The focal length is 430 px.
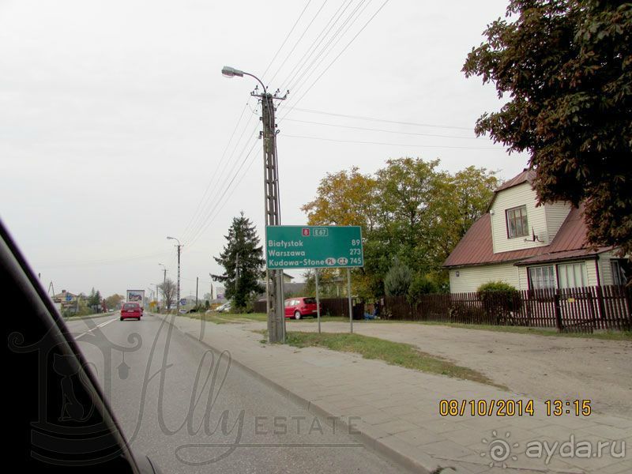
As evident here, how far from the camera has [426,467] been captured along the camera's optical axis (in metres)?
3.81

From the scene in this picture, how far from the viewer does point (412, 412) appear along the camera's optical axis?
5.47 meters

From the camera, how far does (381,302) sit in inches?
1091

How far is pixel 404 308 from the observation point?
2542cm

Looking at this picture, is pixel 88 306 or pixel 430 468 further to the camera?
pixel 88 306

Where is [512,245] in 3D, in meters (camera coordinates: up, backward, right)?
(-0.44, -22.73, 10.41)

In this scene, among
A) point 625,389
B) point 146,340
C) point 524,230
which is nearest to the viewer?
point 625,389

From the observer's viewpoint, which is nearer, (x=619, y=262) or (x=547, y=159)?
(x=547, y=159)

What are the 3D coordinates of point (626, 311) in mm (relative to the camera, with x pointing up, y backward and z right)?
(-2304, -13227, 9569)

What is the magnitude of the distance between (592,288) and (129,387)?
14191 millimetres

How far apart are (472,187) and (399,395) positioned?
38126 millimetres

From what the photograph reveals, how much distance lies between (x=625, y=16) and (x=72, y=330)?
8.90 m

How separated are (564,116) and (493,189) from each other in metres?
36.8

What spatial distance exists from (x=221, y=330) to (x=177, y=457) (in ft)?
55.6

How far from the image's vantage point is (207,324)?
27406 millimetres

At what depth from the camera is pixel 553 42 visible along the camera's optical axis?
27.7 ft

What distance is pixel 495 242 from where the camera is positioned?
2378cm

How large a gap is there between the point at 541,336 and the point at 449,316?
7938 mm

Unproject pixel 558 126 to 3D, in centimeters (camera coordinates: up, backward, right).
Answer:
(207, -800, 453)

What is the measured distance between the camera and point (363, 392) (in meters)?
6.75

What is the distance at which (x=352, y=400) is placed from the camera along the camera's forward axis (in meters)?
6.24

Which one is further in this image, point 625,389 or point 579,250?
point 579,250

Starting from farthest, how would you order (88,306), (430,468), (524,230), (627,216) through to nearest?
(88,306), (524,230), (627,216), (430,468)
